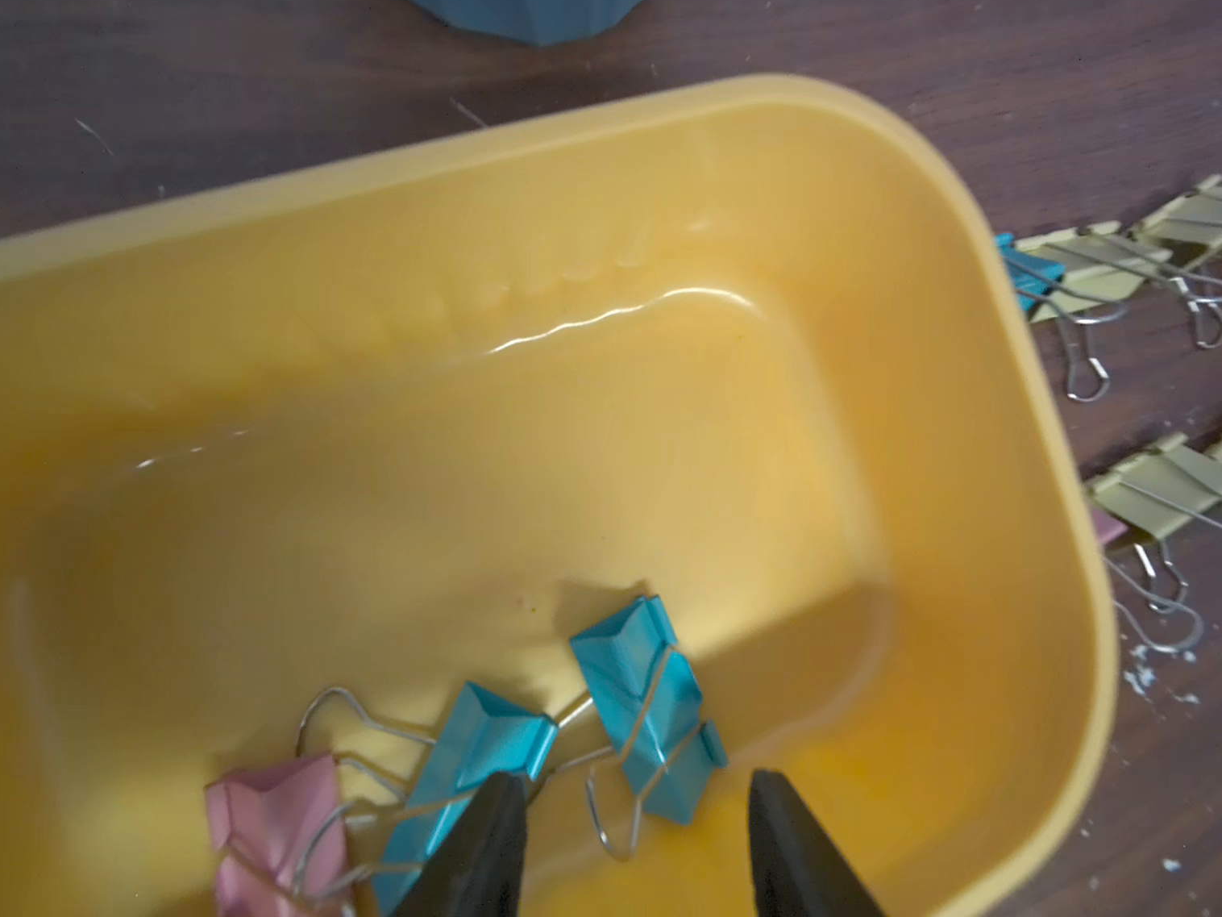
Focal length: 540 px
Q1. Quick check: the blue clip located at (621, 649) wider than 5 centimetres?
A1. no

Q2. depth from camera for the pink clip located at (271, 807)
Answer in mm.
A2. 126 millimetres

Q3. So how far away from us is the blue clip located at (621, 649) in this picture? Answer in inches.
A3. 5.7 inches

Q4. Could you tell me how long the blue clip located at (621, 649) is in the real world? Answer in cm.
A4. 5.4 centimetres

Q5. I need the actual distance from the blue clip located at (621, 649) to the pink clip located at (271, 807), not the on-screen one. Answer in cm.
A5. 8.8 centimetres

